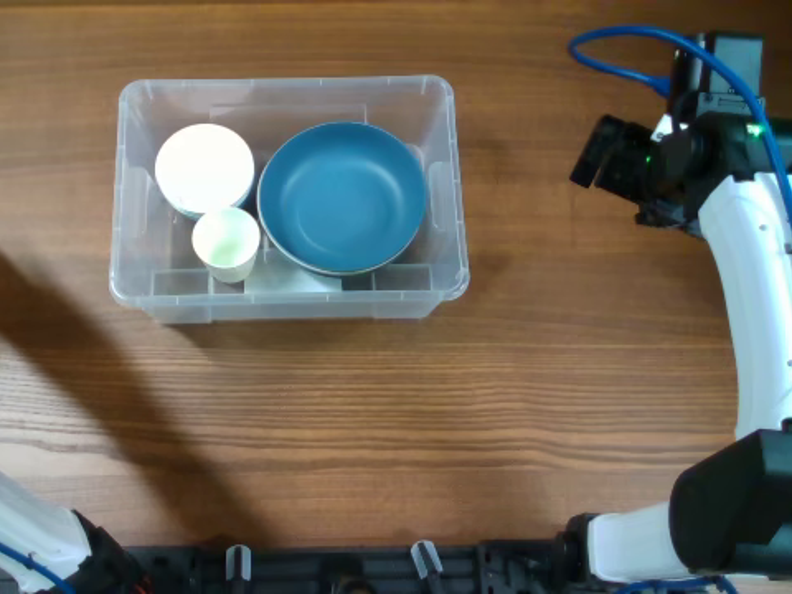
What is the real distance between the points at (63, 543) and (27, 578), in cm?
3.9
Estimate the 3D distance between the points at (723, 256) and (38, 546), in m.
0.564
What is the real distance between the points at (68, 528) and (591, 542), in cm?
46.8
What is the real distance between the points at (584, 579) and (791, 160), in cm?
40.0
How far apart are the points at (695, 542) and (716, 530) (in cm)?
2.8
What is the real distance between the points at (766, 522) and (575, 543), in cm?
29.8
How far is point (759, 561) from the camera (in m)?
0.448
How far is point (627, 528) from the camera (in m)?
0.620
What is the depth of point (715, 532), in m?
0.446
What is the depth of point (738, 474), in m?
0.427
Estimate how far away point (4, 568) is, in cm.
61.2
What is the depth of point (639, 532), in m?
0.596
